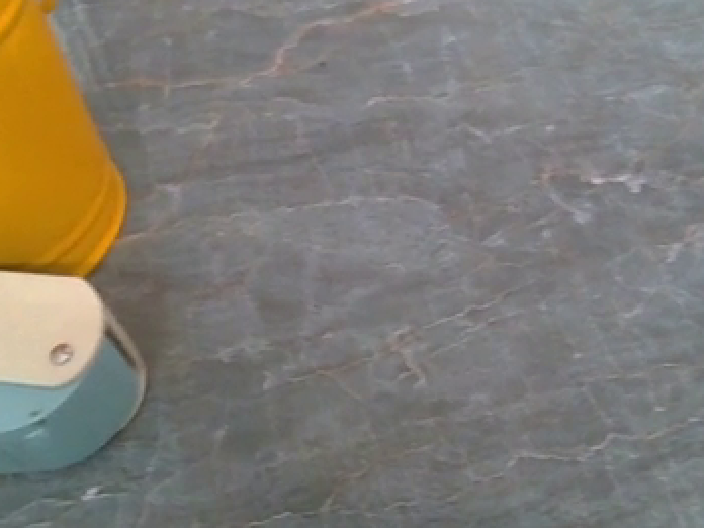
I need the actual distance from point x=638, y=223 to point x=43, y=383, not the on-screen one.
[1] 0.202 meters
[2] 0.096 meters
1
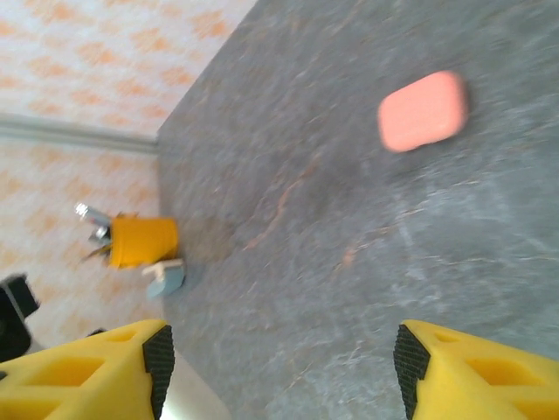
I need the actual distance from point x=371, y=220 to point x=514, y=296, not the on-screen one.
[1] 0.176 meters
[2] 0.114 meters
2
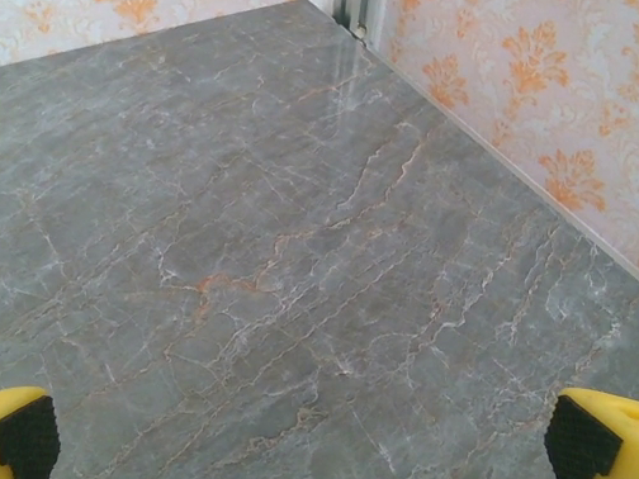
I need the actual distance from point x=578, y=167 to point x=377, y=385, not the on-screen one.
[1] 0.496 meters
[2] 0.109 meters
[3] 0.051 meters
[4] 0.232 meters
4
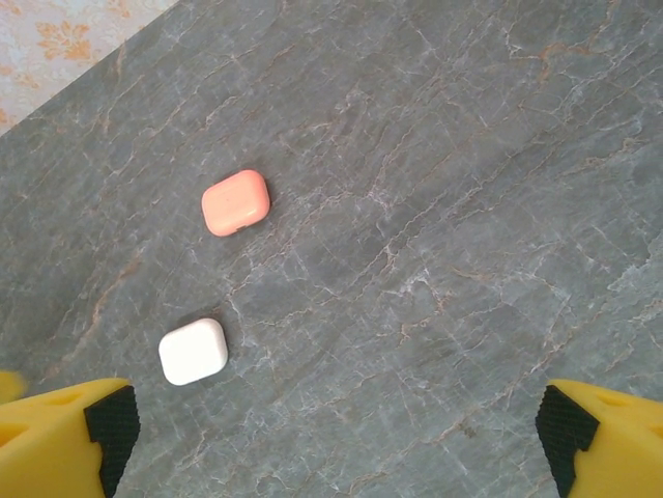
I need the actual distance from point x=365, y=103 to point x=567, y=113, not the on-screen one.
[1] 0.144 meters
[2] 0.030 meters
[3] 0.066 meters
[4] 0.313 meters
1
